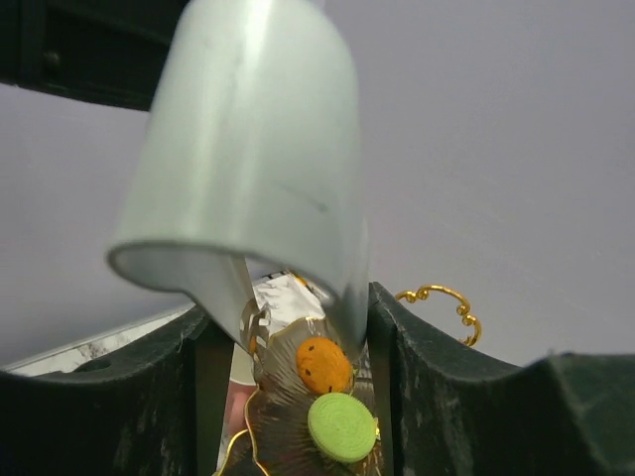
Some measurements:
estimated width of the green cookie: 4.4cm
the green cookie camera range: 23.8cm
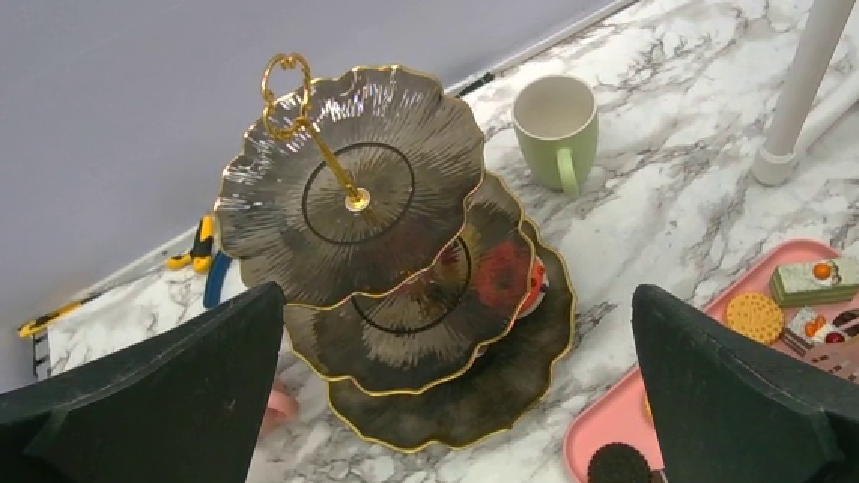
estimated width of the green mug: 7.7cm
the green mug camera range: 59.6cm
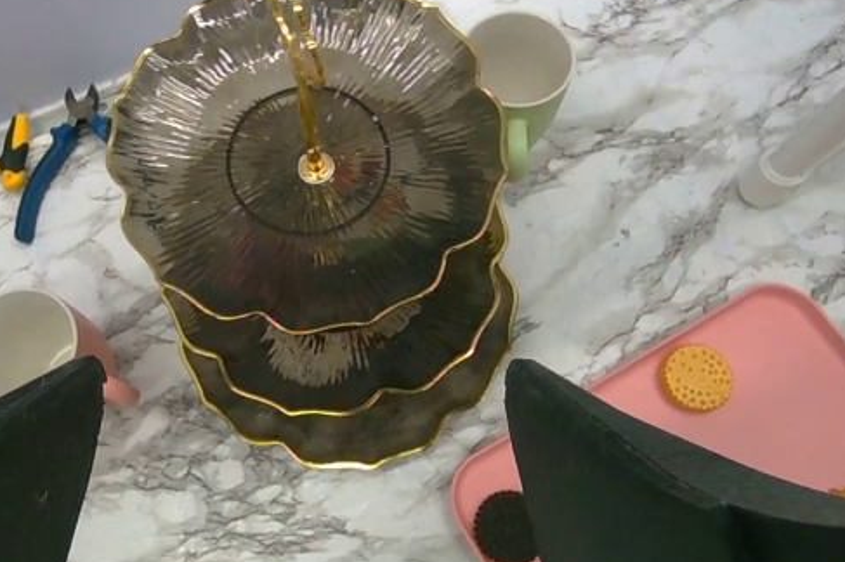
estimated width of the yellow cookie @ (696, 373): 4.8cm
the pink mug camera range: 49.1cm
